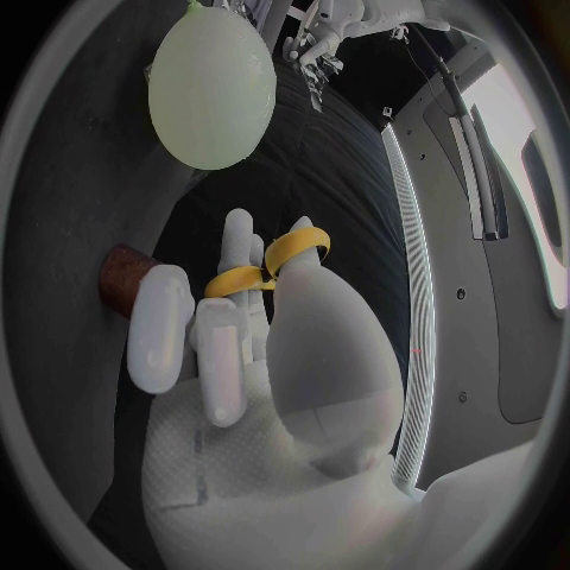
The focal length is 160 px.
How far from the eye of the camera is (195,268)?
0.621 m

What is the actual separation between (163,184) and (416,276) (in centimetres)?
190.2

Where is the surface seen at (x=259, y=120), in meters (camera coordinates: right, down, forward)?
(-0.024, -0.148, 0.144)

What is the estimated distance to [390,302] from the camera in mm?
1175

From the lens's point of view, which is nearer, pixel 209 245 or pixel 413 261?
pixel 209 245

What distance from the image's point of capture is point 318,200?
1.001m

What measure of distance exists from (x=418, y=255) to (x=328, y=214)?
1.137 meters

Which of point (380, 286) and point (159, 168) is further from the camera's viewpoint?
point (380, 286)

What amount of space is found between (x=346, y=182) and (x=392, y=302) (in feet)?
2.986

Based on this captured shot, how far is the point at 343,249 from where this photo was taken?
1031 mm

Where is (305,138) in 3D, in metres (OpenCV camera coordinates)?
(0.195, -0.923, 1.058)

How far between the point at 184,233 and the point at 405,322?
1748mm

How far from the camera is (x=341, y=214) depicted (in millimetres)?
1080

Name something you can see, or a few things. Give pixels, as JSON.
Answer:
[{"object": "balloon", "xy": [211, 87]}]

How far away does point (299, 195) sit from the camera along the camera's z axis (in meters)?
0.929

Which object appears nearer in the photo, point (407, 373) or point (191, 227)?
point (191, 227)

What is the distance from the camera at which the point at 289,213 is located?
0.870 meters

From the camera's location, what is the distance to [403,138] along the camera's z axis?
60.07 inches
